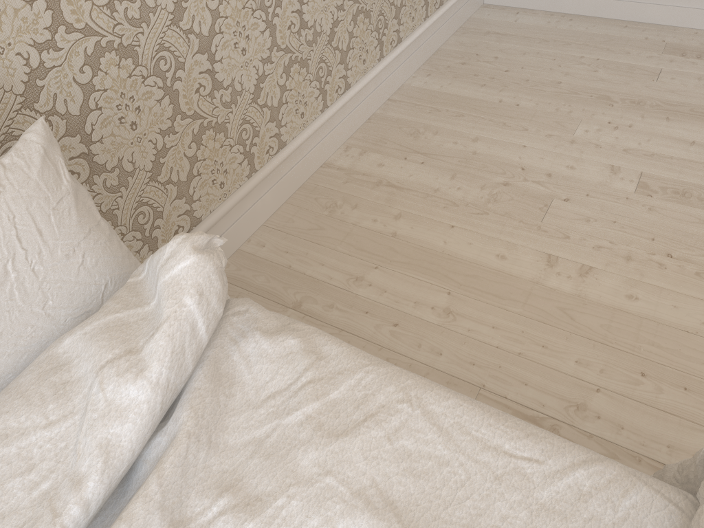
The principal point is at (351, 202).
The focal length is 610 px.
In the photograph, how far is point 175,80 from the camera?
134cm

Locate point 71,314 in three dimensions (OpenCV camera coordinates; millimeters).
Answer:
(-366, 146, 793)

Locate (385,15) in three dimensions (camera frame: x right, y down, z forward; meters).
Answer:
(0.11, -0.65, 2.09)

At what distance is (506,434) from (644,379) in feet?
2.37

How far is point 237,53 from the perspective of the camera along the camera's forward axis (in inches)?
58.7

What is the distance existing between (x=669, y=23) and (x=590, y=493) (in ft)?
7.81

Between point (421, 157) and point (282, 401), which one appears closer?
point (282, 401)

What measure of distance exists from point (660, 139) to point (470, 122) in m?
0.59

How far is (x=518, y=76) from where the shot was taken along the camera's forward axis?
7.49 ft

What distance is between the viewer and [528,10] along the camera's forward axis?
2.74 metres

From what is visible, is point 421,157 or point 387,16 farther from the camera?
point 387,16

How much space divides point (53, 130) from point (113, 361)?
602 millimetres

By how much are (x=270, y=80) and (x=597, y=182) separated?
0.98 metres

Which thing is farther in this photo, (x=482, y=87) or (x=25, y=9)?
(x=482, y=87)

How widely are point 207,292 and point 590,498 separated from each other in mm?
475

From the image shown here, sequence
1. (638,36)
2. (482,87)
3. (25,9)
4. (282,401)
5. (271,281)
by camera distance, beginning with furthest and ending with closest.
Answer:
(638,36) → (482,87) → (271,281) → (25,9) → (282,401)

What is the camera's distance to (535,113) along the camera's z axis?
6.80 feet

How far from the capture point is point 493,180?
71.3 inches

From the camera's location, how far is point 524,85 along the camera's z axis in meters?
2.23

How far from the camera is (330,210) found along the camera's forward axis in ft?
5.82

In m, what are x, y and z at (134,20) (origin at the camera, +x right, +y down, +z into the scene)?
(-0.43, -0.36, 1.20)

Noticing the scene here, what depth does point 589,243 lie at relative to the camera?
5.15ft

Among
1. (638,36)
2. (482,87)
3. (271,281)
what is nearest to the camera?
(271,281)
